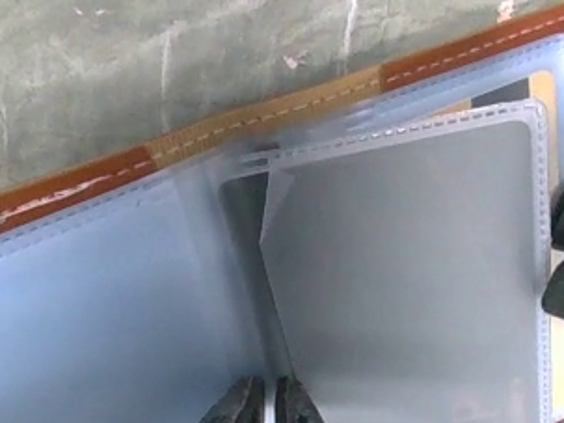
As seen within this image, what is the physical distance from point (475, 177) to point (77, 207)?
2.74 inches

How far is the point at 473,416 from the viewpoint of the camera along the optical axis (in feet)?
0.50

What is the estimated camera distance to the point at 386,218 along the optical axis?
0.13 metres

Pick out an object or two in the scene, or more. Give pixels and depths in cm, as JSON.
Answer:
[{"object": "card holder", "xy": [19, 330], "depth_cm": 12.1}]

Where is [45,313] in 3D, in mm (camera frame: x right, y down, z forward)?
(-40, 17, 122)

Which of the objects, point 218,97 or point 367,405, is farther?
point 367,405

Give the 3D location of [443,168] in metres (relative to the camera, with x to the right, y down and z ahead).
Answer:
(0.029, -0.007, 0.132)

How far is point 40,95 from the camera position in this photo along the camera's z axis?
0.12 meters

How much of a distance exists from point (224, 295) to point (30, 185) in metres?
0.04

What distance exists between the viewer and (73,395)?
0.419 ft

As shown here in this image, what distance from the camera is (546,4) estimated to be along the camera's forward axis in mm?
146

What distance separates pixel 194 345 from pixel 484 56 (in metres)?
0.08

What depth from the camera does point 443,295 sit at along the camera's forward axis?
5.56 inches

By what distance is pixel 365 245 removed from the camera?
0.14 metres

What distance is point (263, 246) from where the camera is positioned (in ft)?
0.44

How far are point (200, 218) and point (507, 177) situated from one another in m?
0.06

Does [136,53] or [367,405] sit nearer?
[136,53]
